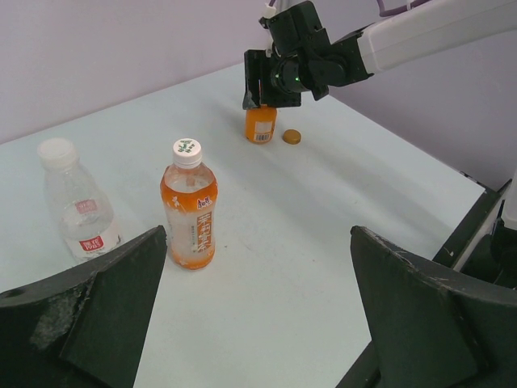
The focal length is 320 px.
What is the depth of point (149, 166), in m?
0.611
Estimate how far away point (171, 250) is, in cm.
49.9
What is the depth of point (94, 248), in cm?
39.6
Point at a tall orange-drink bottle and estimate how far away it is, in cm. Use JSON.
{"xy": [189, 183], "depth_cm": 34.8}
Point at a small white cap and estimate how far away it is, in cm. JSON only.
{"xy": [56, 153], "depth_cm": 30.4}
